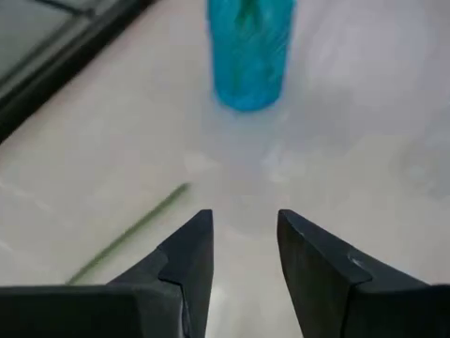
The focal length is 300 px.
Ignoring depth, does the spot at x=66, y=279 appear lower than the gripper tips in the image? Yes.
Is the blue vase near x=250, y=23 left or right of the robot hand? Right.
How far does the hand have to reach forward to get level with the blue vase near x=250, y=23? 132 millimetres.
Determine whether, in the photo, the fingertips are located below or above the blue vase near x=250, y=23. Below.
